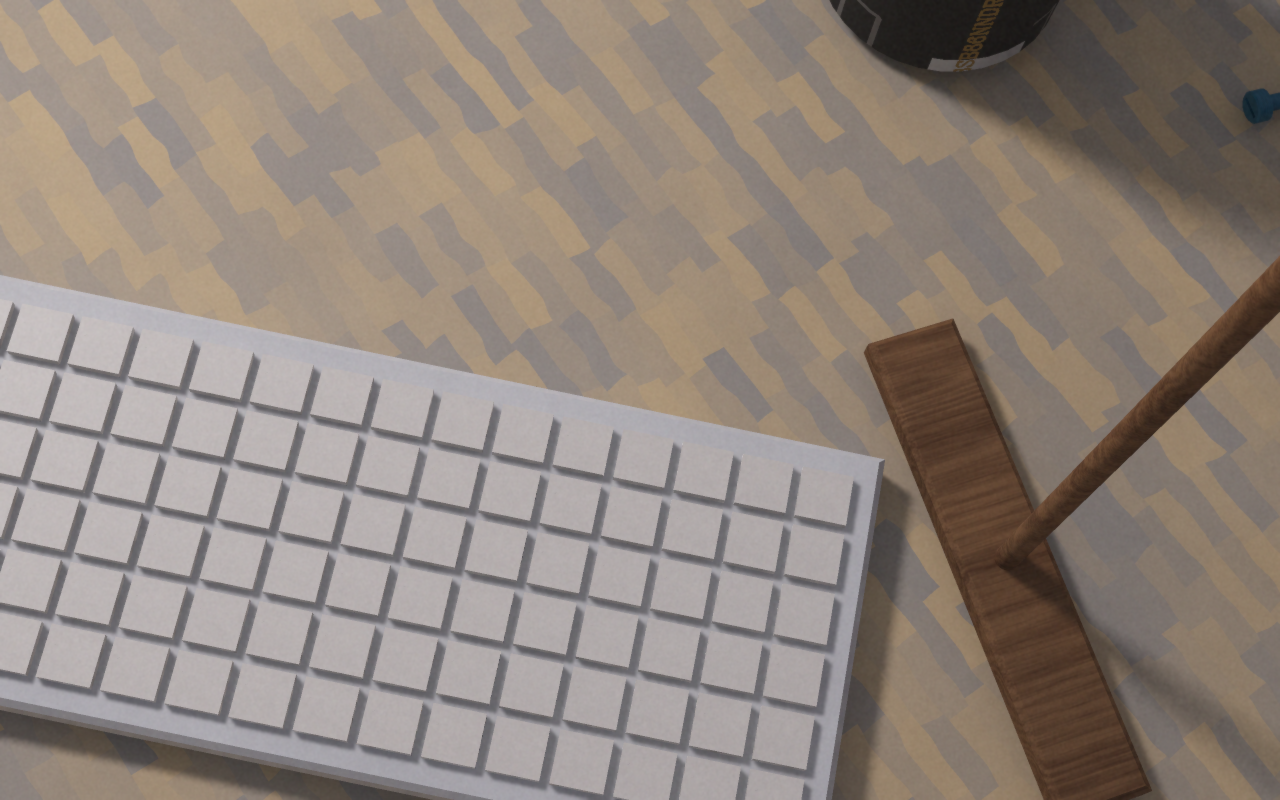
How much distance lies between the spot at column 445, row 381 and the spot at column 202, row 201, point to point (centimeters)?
Roughly 10.6 cm
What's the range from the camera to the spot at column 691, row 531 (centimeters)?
Roughly 58.0 cm
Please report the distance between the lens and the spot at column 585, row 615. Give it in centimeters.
Roughly 56.9 cm
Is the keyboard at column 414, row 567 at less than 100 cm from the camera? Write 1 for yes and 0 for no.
1
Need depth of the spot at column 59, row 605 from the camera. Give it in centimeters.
Roughly 55.8 cm
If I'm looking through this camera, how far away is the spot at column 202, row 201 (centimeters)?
Roughly 62.3 cm
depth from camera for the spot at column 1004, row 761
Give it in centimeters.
Roughly 58.1 cm
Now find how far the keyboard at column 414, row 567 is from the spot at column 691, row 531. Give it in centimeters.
Roughly 8.5 cm
